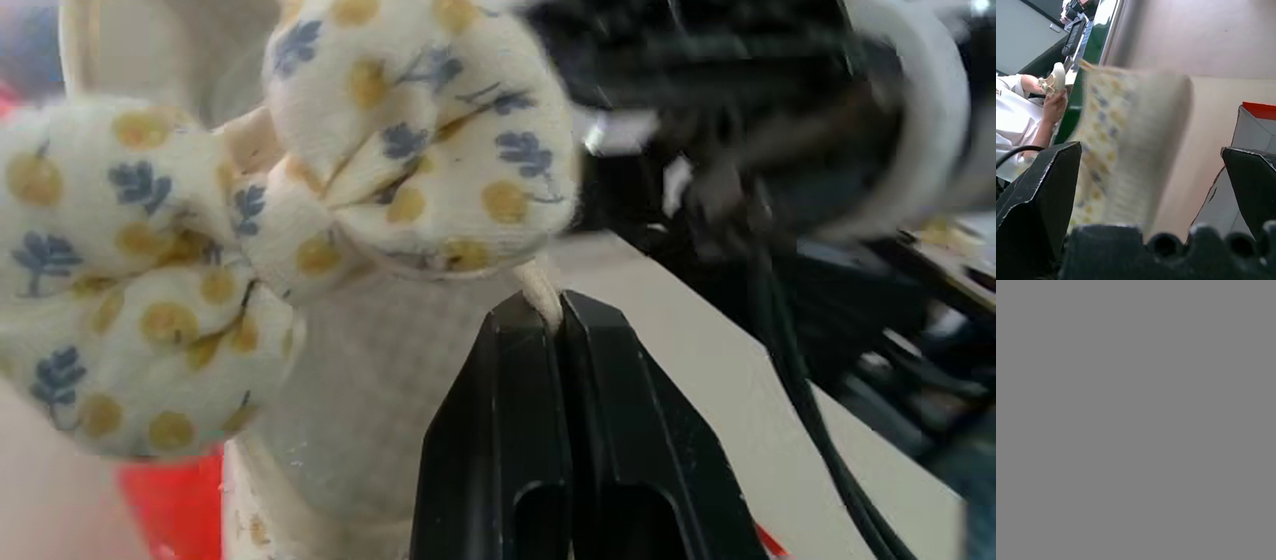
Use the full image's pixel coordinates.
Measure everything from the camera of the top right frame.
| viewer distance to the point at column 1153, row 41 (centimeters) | 44.5 |
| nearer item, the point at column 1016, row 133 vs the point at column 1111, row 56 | point at column 1111, row 56 |
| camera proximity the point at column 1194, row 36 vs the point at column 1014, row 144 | point at column 1194, row 36 |
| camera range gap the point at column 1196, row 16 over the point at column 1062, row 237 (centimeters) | 31.5 |
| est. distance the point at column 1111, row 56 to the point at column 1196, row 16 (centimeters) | 16.0 |
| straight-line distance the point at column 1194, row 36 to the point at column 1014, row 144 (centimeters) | 78.2 |
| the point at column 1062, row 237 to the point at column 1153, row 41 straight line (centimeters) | 43.8 |
